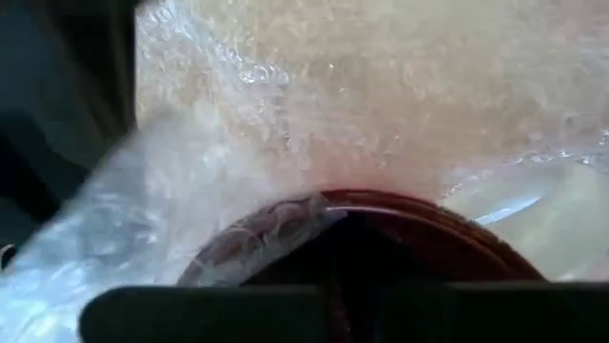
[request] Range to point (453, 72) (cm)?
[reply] 14.1 cm
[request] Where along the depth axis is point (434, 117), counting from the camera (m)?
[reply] 0.144 m
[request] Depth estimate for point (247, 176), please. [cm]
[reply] 16.6 cm
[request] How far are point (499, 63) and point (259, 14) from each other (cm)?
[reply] 11.9 cm
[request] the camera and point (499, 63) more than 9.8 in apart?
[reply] Nope
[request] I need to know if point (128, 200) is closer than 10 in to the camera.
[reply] Yep
